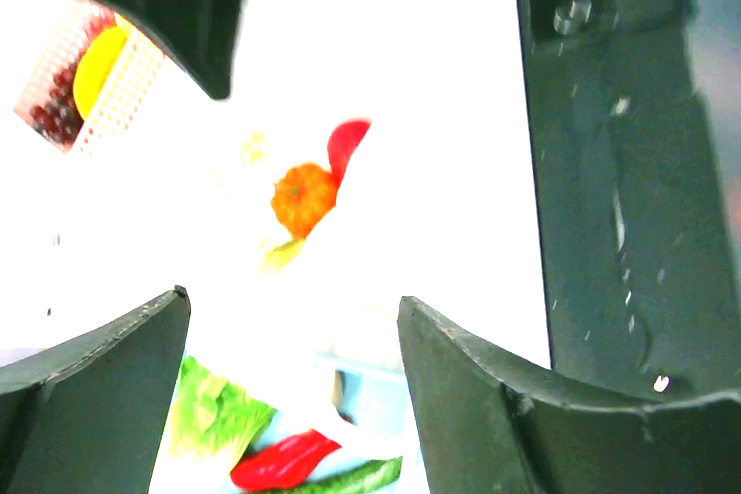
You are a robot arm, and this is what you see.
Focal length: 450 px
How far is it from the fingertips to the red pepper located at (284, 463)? 0.351 m
